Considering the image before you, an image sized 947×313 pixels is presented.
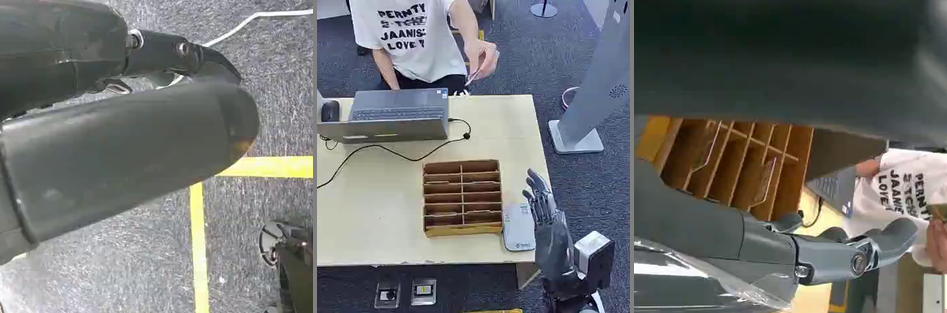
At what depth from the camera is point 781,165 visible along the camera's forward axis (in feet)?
1.29

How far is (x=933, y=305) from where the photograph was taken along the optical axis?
210.3 centimetres

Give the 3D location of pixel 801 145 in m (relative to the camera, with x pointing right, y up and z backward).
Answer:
(0.018, 0.015, -0.426)

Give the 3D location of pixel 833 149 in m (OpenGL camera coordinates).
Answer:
(0.080, 0.013, -0.534)

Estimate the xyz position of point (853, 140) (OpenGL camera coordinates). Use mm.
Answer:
(109, 26, -497)

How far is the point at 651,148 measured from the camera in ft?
1.10

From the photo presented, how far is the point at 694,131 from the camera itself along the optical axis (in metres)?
0.36

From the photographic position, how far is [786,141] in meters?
0.41

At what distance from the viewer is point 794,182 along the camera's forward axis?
1.312 ft

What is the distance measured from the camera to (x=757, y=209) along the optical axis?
0.38 m

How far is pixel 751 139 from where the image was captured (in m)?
0.38

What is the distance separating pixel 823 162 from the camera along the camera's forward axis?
1.804 feet
